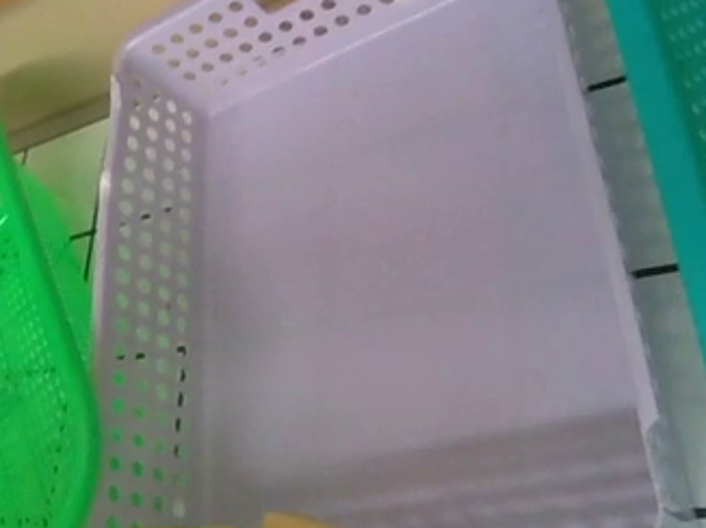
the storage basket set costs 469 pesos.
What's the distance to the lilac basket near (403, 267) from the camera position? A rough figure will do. 18 inches.
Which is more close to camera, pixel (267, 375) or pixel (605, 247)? Pixel (605, 247).
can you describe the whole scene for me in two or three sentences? a pale lilac plastic basket with rows of round holes in its sides takes up most of the view. part of a bright green basket shows on the left and a teal one on the right. they're sitting on a light tiled surface with dark lines between the tiles.
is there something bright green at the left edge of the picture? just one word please yes
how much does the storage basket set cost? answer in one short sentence it costs 469 pesos.
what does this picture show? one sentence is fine it shows a pale lilac plastic basket seen from above, with parts of a green one and a teal one on either side.
